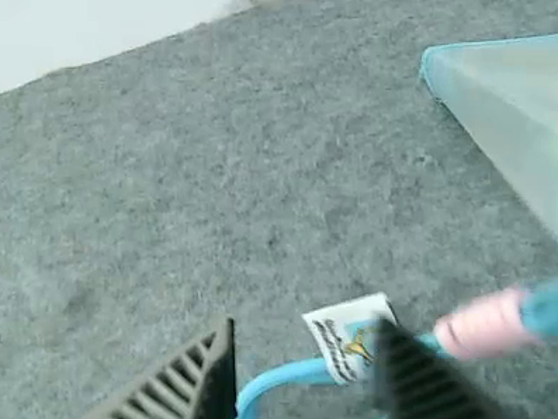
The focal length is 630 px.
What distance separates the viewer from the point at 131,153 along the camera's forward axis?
0.359 m

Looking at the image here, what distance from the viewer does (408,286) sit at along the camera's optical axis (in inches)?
10.10

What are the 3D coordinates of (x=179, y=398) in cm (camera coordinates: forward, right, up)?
(10.1, -1.6, -3.0)

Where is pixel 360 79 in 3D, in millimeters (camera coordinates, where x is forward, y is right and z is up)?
(359, 46, 74)

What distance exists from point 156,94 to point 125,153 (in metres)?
0.052

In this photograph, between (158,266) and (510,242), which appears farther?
(158,266)

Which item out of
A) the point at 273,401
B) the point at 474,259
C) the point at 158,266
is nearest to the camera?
the point at 273,401

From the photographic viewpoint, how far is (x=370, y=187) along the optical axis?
0.300m

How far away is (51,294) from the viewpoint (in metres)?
0.299

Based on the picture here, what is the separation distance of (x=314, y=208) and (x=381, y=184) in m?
0.034

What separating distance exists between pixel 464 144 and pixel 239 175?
11.3 centimetres

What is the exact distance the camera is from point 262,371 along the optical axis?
0.799 feet

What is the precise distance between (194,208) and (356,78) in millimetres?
122

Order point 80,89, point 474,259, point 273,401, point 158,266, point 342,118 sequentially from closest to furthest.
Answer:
point 273,401 → point 474,259 → point 158,266 → point 342,118 → point 80,89

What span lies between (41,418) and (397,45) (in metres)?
0.270

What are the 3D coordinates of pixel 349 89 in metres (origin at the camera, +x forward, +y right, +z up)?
(0.356, 0.039, 0.067)

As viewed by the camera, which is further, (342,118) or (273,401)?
(342,118)

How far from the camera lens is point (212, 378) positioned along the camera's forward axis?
0.108m

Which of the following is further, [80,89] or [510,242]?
[80,89]

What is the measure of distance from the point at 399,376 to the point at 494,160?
20.4cm

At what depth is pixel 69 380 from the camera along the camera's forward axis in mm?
262

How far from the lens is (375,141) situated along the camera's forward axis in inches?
12.67

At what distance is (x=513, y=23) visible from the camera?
0.361 m
